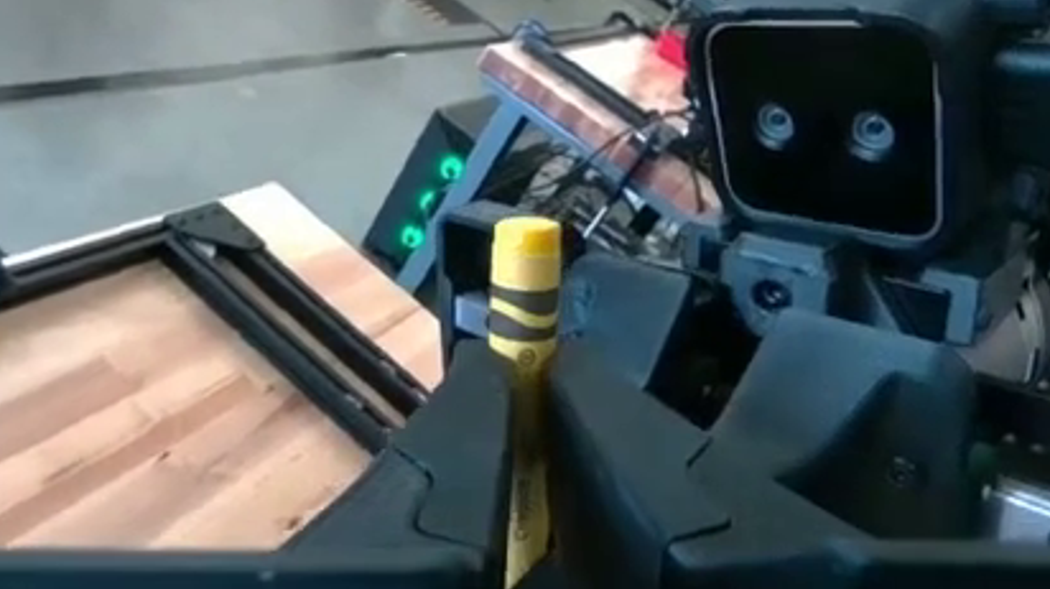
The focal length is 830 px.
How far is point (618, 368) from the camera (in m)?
0.149
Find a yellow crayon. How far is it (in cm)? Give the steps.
Pixel: (528, 235)
Endpoints: (525, 218), (525, 574)
Apparent size = 574 - 218 = 356 px
True size ≈ 4.5 cm
Distance = focal length * true size / apparent size = 830 * 4.5 / 356 = 10.5 cm
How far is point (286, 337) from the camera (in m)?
0.623
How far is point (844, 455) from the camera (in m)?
0.122
